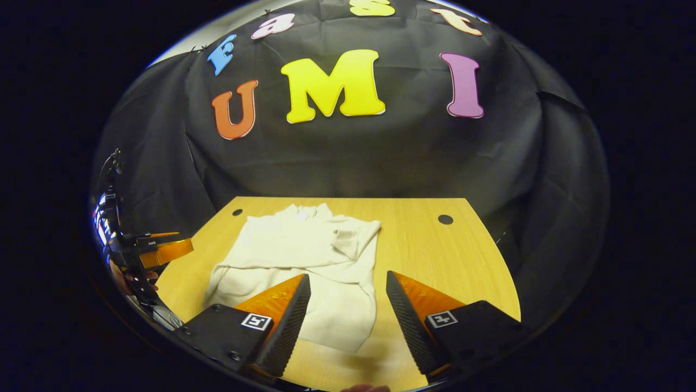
Give the range difference of pixel x=202, y=215 relative to pixel x=213, y=236.
(a) 28 centimeters
(b) 16 centimeters
(c) 9 centimeters
(d) 51 centimeters
a
Say the depth of pixel x=262, y=109.
(a) 55 centimeters
(b) 31 centimeters
a
What's nearer the camera in this picture, pixel x=476, y=109 or pixel x=272, y=307?
(a) pixel x=272, y=307
(b) pixel x=476, y=109
a
If I'm looking through this camera, how far away is pixel x=365, y=102?
(a) 79 centimeters
(b) 20 centimeters
(c) 50 centimeters
(d) 32 centimeters
c
Please compute the straight-line distance between pixel x=202, y=215 and pixel x=213, y=236.
(a) 48 centimeters
(b) 92 centimeters
(c) 176 centimeters
a
What is the depth value of pixel x=309, y=272?
(a) 54 centimeters
(b) 38 centimeters
b
Measure how far pixel x=365, y=102 and pixel x=272, y=307 are from each other.
(a) 8 centimeters
(b) 62 centimeters
(c) 15 centimeters
(d) 31 centimeters
b
How distant is pixel x=309, y=272 from pixel x=262, y=109?
(a) 113 centimeters
(b) 68 centimeters
(c) 188 centimeters
b
